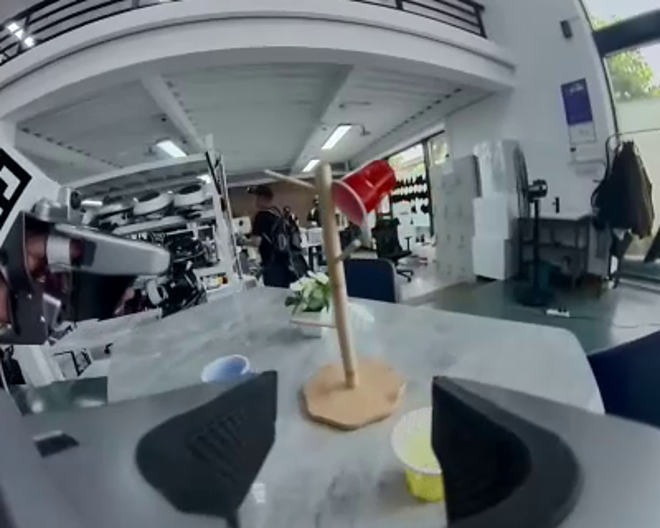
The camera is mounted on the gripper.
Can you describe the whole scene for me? A wooden stand with a red cup hanging from it is on a grey table, with a blue cup, a yellow cup and a small potted plant nearby. Behind the table, a person wearing a backpack and a cap stands near shelves full of equipment. The room is tall and bright, with a white upper level, ceiling lights and large windows.
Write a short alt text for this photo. A gripper's view of a table with a wooden mug stand and several cups, inside a large workshop-like room.
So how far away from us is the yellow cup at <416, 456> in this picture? 18 cm
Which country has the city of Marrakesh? Marrakesh is in Morocco.
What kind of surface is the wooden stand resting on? It is resting on a grey tabletop with a slightly mottled, stone-like look.
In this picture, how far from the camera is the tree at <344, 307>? 34 cm
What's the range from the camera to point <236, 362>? 39 cm
